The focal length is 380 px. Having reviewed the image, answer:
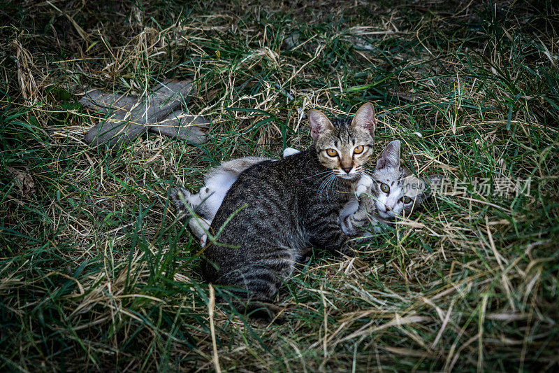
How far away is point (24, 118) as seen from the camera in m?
3.56

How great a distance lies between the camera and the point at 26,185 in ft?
10.1

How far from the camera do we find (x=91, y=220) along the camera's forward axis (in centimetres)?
312

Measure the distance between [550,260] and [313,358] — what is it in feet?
4.23

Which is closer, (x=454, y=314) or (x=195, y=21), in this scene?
(x=454, y=314)

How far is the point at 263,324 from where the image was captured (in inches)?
96.8

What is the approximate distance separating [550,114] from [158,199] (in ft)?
10.5

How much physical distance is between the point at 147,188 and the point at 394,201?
2.10 m

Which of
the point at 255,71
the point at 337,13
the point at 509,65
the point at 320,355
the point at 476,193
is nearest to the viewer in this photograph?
the point at 320,355

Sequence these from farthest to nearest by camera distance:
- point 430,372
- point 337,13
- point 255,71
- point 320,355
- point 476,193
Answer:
point 337,13, point 255,71, point 476,193, point 320,355, point 430,372

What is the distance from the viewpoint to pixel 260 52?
13.2 feet

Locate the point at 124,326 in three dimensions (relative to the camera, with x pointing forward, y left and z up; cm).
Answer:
(212, 86, -78)

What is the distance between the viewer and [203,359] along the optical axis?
2.10 meters

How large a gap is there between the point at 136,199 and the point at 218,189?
72cm

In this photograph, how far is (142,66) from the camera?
4.12 m

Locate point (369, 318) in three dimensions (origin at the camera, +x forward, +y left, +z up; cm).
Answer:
(219, -52, -76)

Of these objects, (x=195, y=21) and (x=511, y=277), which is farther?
(x=195, y=21)

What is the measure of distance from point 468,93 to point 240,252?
238 centimetres

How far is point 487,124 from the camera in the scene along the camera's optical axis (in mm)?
3057

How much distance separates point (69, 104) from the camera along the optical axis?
383cm

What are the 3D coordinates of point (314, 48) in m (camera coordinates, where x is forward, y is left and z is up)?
(4.42, -0.41, 1.60)

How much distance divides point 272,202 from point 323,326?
3.33 ft
